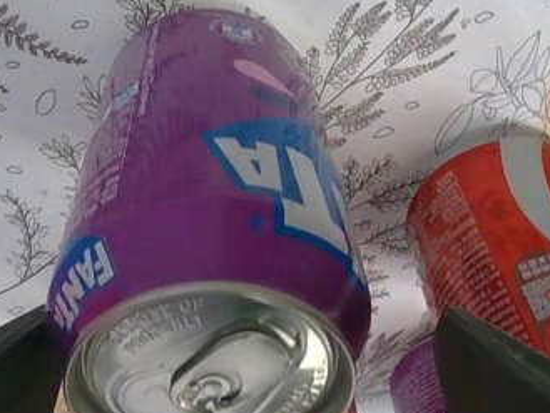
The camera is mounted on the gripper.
Which would the camera see as farther away: point (117, 127) or the purple Fanta can at (211, 241)? Reply in plain English.
Point (117, 127) lies farther out.
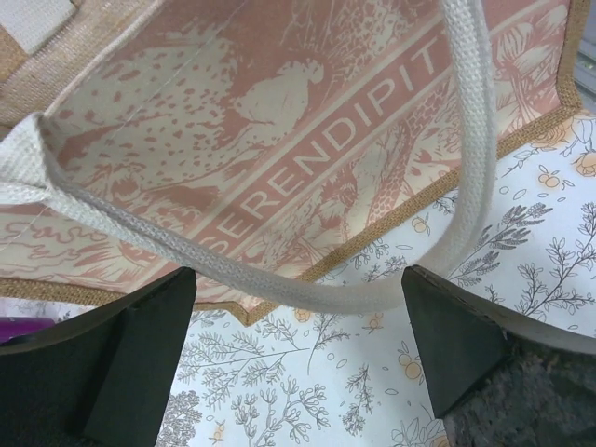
Which would the camera see as farther away: point (88, 159) or point (63, 23)? Reply in plain English.
Point (63, 23) lies farther out.
